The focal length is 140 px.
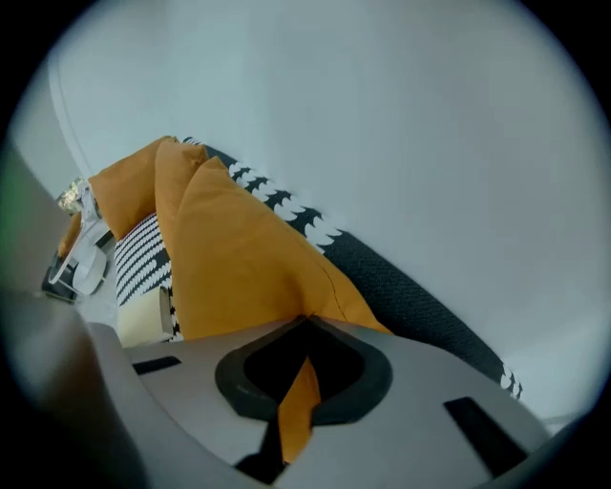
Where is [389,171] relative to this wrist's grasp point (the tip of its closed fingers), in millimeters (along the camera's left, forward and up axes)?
(-81, 6, 120)

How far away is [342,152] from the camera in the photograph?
13.4 cm

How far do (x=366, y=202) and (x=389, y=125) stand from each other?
3.11 inches

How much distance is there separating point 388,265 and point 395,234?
42mm

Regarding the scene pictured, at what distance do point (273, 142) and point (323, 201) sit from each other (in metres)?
0.126

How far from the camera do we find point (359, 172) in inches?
5.26

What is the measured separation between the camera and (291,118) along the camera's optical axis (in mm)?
149

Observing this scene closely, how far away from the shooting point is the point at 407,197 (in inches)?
4.42

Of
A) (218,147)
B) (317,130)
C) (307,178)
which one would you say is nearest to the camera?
(317,130)

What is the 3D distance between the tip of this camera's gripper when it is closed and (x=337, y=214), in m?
0.131

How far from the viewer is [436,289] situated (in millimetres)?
130

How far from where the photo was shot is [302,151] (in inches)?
6.68

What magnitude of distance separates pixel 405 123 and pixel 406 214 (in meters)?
0.080

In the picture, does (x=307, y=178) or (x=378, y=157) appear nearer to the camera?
(x=378, y=157)

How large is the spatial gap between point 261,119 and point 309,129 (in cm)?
11.1

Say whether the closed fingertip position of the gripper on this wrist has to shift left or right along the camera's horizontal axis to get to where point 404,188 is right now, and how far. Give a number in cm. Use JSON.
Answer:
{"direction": "right", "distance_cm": 9.4}

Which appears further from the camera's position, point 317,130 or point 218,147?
point 218,147

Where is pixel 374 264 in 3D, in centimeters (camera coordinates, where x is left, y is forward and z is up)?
(-8.2, 16.5, -2.3)

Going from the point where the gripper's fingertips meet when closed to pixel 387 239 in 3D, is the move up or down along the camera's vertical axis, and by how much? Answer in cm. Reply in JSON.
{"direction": "up", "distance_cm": 5.9}

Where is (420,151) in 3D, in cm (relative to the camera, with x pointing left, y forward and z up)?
(-8.9, 8.4, 7.4)

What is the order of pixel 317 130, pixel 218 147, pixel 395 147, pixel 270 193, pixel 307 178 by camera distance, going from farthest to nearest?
pixel 218 147
pixel 270 193
pixel 307 178
pixel 317 130
pixel 395 147

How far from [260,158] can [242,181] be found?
0.060 m

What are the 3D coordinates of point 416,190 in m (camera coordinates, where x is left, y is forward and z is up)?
(-0.095, 0.103, 0.047)

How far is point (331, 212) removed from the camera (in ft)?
0.630

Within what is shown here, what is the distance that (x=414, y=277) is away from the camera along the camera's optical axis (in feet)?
0.485

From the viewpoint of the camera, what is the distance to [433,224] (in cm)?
10.5

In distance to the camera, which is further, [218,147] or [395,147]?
[218,147]
